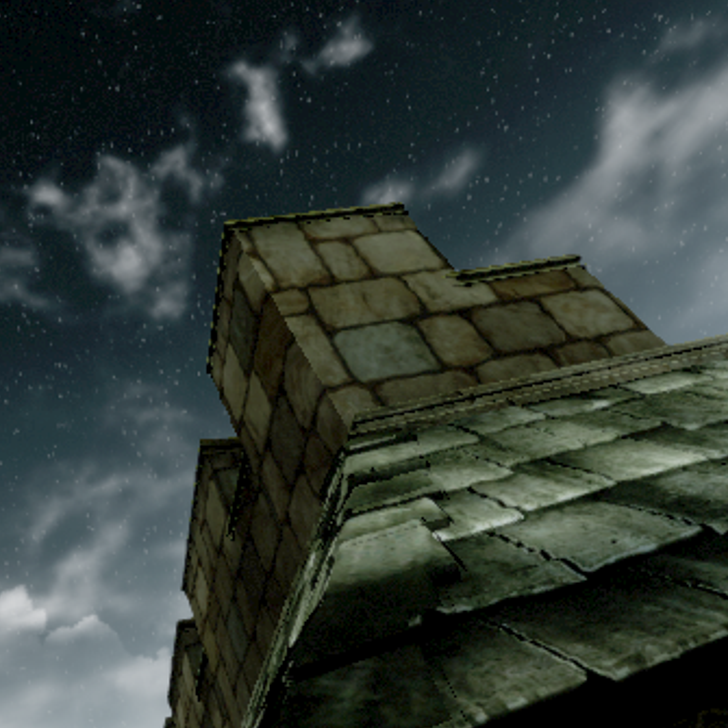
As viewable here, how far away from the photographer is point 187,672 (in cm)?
838

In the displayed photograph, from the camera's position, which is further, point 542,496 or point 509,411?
point 509,411

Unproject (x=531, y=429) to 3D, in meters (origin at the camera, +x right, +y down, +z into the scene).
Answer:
(0.65, 0.26, 3.03)

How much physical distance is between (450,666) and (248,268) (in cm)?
319

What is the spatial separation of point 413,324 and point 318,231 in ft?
3.18

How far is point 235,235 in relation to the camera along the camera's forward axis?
171 inches

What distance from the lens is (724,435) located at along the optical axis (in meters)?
2.82

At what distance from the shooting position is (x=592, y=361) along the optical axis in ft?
13.6

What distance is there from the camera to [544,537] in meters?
2.00

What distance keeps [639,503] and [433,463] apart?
0.72 meters

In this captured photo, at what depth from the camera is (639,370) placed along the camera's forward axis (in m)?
3.74

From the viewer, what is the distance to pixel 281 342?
12.8 ft

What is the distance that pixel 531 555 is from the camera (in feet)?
6.19

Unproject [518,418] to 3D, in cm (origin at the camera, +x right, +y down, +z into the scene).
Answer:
(62, 23, 313)

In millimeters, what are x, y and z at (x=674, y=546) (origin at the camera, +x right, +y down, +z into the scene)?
(744, 449, 1910)

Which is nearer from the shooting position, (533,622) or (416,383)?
(533,622)

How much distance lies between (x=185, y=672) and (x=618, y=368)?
6.88 metres

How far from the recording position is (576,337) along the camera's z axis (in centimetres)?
441

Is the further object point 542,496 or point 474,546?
point 542,496

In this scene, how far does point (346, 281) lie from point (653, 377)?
1692 millimetres

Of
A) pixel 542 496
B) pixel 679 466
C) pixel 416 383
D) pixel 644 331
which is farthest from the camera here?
pixel 644 331

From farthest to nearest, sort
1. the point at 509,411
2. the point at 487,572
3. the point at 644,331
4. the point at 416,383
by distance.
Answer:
1. the point at 644,331
2. the point at 416,383
3. the point at 509,411
4. the point at 487,572

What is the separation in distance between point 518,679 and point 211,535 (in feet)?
17.1
